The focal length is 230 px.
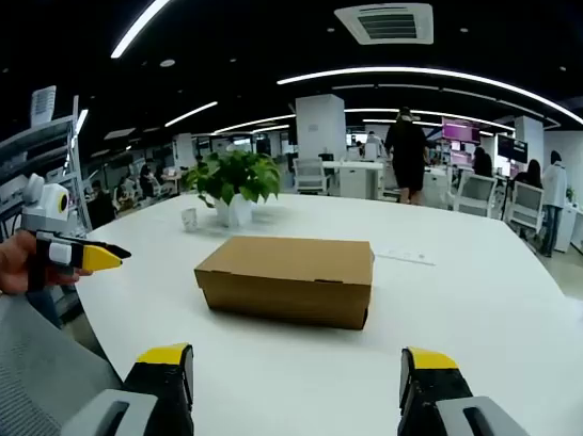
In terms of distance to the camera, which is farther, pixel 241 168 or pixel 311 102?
pixel 311 102

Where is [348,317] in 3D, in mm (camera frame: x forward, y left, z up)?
(313, -88, -151)

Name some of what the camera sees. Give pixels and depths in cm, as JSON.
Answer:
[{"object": "shoe box", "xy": [289, 278], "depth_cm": 31.8}]

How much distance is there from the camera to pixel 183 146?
561.3cm

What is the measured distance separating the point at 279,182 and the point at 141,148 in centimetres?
621.8

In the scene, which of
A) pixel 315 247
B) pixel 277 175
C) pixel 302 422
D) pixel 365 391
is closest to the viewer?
pixel 302 422

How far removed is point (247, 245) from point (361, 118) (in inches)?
260.04

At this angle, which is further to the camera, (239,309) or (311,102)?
(311,102)

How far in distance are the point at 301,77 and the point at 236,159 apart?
412.3 cm

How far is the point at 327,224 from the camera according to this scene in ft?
2.652

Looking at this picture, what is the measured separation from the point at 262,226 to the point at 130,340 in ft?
1.989

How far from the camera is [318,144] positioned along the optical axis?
18.748ft

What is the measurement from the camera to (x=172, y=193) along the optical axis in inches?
184.55

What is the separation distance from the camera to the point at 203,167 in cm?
77.9

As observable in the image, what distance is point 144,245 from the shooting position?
2.485ft

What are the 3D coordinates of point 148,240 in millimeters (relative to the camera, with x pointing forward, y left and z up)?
(808, 598, -78)

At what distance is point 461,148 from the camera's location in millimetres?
2717

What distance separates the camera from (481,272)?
410mm
